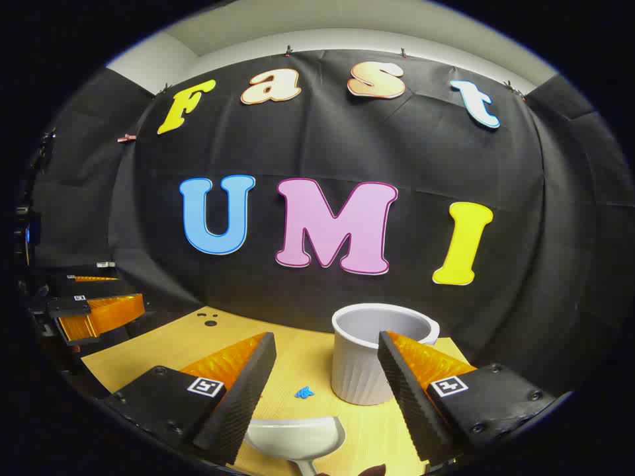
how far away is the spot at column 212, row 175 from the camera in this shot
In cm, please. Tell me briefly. Looks like 67 cm.
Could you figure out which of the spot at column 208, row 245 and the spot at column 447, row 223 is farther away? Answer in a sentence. The farther one is the spot at column 208, row 245.
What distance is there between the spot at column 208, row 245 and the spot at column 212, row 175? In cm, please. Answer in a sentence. My estimate is 29 cm.
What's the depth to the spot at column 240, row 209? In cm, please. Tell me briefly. Looks like 66 cm.
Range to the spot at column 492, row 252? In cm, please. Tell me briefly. 53 cm from the camera.
